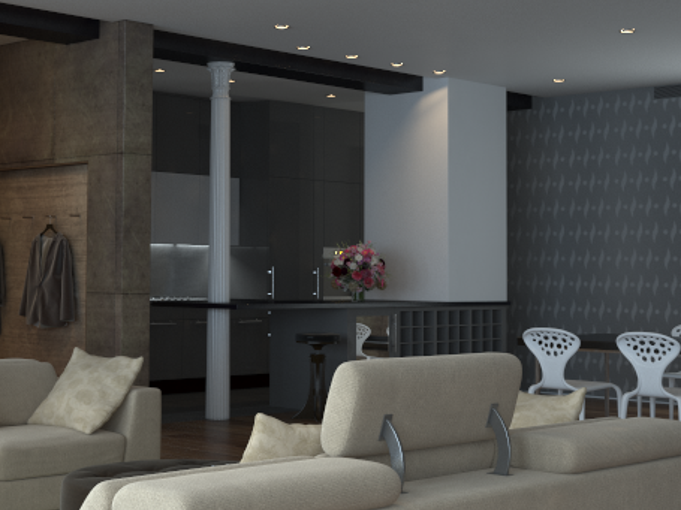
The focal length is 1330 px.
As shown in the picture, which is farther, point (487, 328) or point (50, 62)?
point (487, 328)

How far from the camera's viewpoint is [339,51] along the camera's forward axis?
10865mm

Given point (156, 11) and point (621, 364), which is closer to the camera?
point (156, 11)

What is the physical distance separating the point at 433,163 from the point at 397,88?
2.52 feet

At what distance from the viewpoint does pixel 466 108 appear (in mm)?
12536

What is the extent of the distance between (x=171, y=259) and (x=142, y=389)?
23.7ft

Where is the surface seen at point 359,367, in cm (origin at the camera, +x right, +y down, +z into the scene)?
(5, 30, 360)

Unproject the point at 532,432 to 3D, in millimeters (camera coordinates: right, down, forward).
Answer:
(581, 544, 4198)

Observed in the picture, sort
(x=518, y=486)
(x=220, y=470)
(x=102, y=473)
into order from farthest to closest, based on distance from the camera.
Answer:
(x=102, y=473), (x=518, y=486), (x=220, y=470)

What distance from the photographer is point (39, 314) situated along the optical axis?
9.92 meters

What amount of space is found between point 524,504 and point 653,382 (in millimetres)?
5100

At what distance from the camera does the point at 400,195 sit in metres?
12.7

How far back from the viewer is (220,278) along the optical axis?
10697mm

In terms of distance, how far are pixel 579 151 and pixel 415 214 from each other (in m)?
2.04

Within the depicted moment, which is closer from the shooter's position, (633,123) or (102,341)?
(102,341)

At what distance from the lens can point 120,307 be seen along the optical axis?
936 centimetres

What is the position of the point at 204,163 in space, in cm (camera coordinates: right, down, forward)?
(-141, -94, 1365)

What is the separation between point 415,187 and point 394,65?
144cm

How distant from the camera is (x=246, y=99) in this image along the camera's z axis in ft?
45.4

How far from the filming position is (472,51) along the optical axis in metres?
10.9

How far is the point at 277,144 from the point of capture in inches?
547

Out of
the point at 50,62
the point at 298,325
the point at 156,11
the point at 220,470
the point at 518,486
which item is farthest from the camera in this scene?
the point at 298,325

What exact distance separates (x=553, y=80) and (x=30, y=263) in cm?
529
